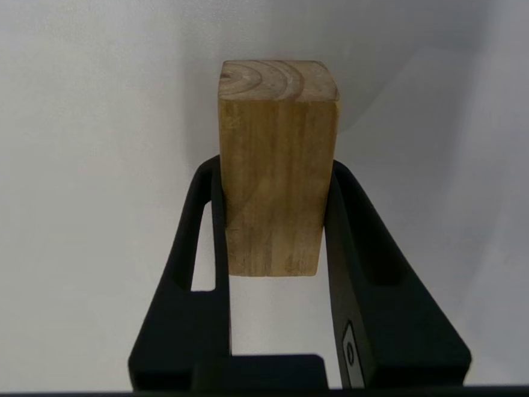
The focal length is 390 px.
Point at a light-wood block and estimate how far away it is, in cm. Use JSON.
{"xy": [277, 169], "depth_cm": 10.3}
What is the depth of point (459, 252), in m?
0.152
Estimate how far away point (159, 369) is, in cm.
6.4
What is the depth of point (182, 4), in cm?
11.6
